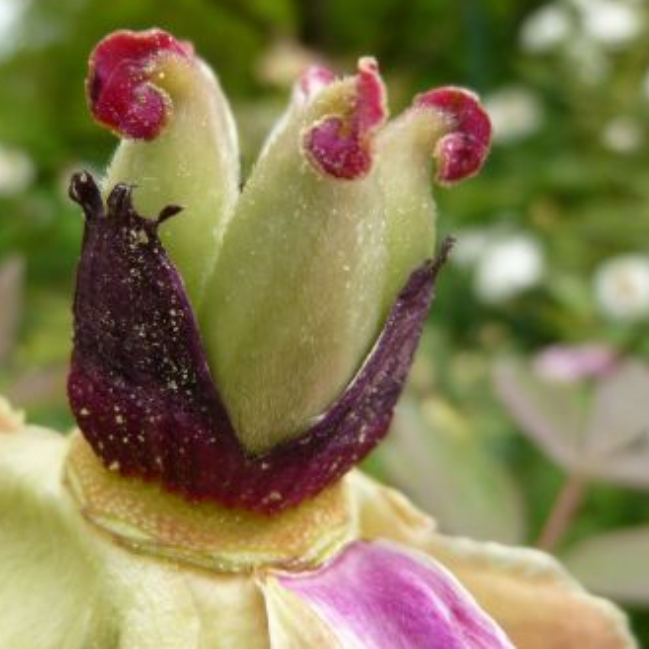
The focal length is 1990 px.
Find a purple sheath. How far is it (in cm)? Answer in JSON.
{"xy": [178, 387], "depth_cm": 11.5}
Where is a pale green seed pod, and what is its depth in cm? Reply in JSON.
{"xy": [300, 265], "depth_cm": 11.3}
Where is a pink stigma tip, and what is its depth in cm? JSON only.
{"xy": [350, 129], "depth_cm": 11.0}
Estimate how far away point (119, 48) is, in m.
0.12
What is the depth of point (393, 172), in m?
0.12
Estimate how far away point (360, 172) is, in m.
0.11
